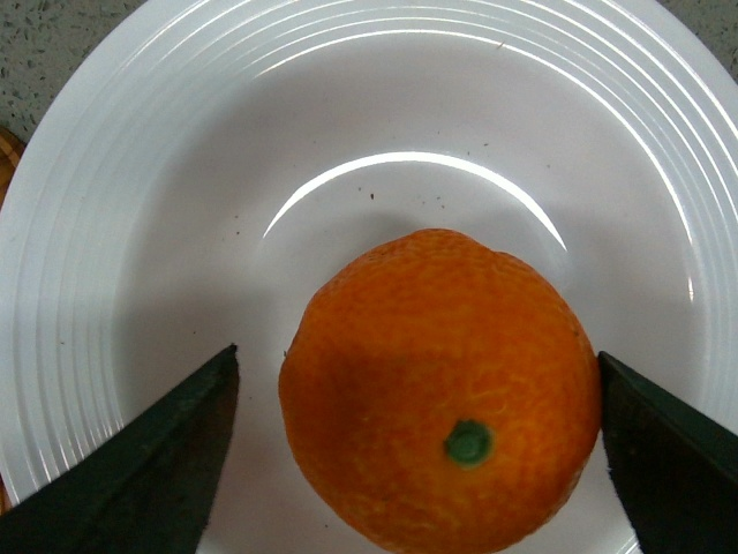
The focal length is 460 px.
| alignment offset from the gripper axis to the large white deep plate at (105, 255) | 7.6 cm left; 1.6 cm up |
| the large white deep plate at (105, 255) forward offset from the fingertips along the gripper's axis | 2.4 cm |
